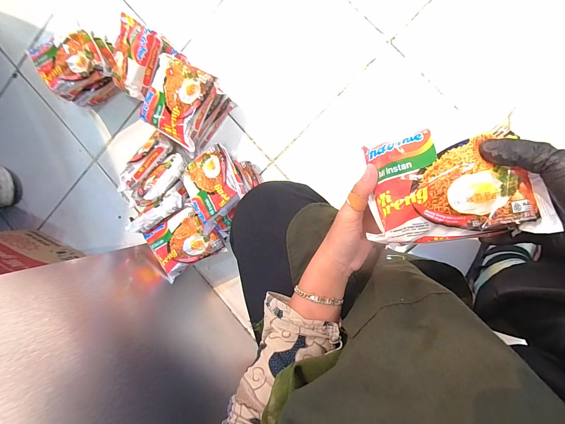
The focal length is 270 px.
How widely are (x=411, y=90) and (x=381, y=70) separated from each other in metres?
0.06

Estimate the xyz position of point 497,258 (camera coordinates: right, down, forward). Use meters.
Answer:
(0.331, 0.071, 0.402)

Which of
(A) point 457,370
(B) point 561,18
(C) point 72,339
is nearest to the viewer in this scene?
(A) point 457,370

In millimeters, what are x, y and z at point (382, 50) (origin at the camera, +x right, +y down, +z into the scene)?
(181, -288, 488)

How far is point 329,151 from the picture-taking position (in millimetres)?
531

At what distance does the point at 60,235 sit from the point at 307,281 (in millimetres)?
668

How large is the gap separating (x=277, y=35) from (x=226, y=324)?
1.933 ft

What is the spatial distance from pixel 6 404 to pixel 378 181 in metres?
0.40

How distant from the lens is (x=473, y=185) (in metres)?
0.22

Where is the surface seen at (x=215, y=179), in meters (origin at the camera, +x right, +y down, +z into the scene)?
(-0.112, -0.055, 0.473)

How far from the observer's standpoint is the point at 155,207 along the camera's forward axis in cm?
48.6

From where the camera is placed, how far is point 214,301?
0.59 m

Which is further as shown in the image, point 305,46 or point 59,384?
point 305,46

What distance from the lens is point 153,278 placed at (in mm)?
536

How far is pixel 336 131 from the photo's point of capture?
0.52 m

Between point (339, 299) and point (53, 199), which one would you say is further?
point (53, 199)

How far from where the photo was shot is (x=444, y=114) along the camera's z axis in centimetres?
47.3

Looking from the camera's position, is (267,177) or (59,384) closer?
(59,384)

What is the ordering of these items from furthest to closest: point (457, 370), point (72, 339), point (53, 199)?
point (53, 199) → point (72, 339) → point (457, 370)

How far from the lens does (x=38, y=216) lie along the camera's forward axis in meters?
0.68

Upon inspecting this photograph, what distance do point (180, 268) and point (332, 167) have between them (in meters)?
0.35

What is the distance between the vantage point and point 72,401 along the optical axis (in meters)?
0.30

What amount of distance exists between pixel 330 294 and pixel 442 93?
41.0cm
